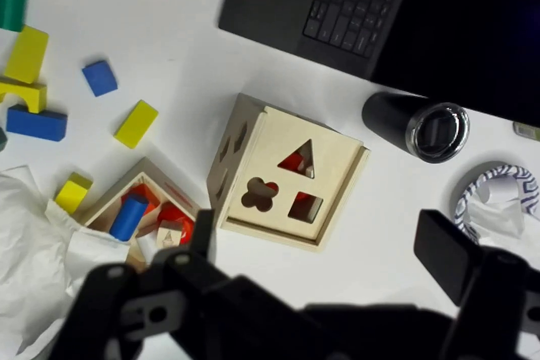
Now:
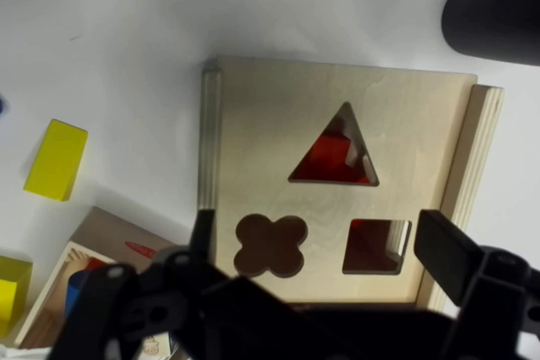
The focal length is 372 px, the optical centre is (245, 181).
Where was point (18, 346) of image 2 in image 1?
[86, 226]
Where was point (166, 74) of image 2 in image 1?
[214, 94]
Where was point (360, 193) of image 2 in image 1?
[305, 180]
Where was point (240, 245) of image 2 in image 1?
[247, 190]
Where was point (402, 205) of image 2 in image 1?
[321, 190]
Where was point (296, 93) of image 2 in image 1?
[291, 130]
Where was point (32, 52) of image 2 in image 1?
[143, 60]
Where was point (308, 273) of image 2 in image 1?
[272, 212]
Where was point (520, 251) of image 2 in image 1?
[377, 248]
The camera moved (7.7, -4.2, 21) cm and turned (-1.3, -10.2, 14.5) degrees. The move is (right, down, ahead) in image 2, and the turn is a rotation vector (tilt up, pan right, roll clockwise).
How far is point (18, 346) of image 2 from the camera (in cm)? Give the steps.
In image 1: (86, 226)
Lens distortion: small
Corrected for the turn = (86, 226) rotated by (1.3, 10.2, -14.5) degrees = (173, 243)
Shift in x = 173 - 18 = 155 px
Pixels from centre = 173 - 245 = -72 px
Depth = (focal length * move right - pixels from centre * move ahead) / shift = (372 * 7.7 - (-72) * 21) / 155 = (2864.4 - (-1512)) / 155 = 4376.4 / 155 = 28.2 cm
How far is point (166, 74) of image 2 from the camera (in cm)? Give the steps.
In image 1: (214, 94)
Lens distortion: small
Corrected for the turn = (214, 94) rotated by (1.3, 10.2, -14.5) degrees = (258, 88)
Shift in x = 258 - 166 = 92 px
Pixels from centre = 258 - 245 = 13 px
Depth = (focal length * move right - pixels from centre * move ahead) / shift = (372 * 7.7 - 13 * 21) / 92 = (2864.4 - 273) / 92 = 2591.4 / 92 = 28.2 cm
